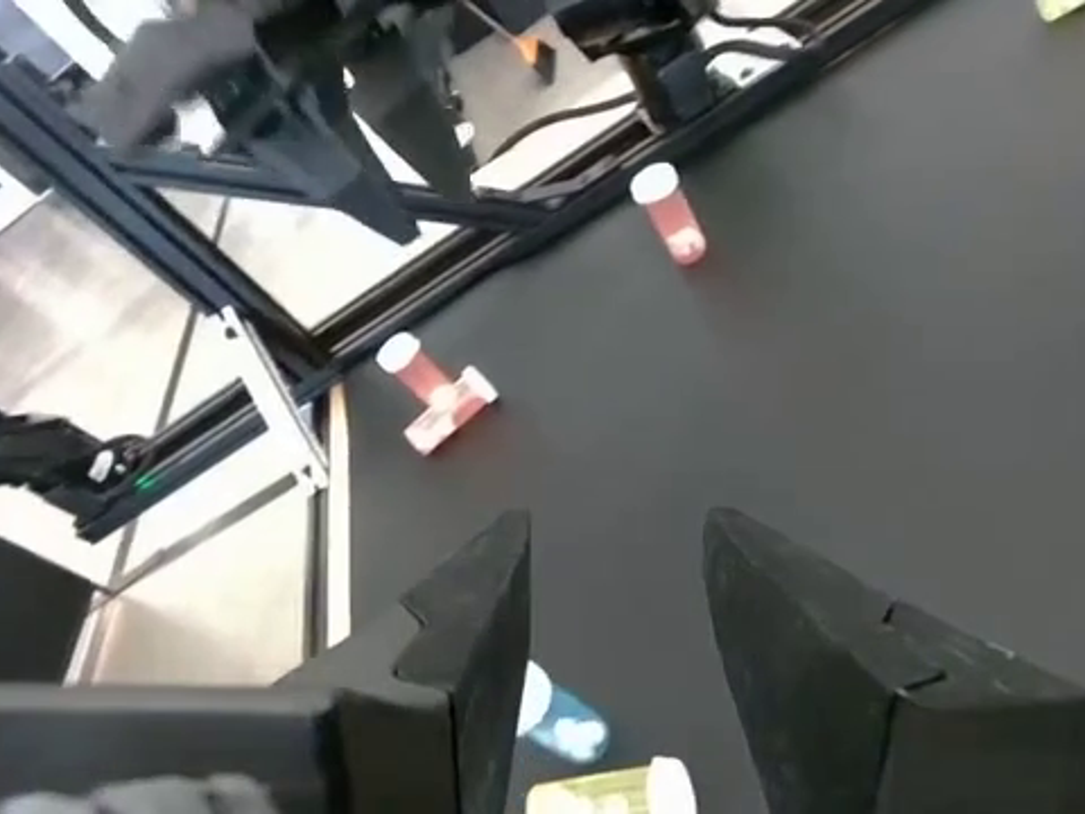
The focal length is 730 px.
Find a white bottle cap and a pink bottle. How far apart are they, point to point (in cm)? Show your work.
White bottle cap: at (398, 351), depth ≈ 46.9 cm
Pink bottle: at (656, 188), depth ≈ 42.6 cm
Gap in the image plane ≈ 18.3 cm
Depth gap = 46.9 - 42.6 = 4.3 cm
Straight-line distance = √(gap in the image plane² + depth gap²) = √(18.3² + 4.3²) = 18.8 cm
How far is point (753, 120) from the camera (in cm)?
52.8
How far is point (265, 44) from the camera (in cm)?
23.1
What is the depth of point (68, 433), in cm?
62.8
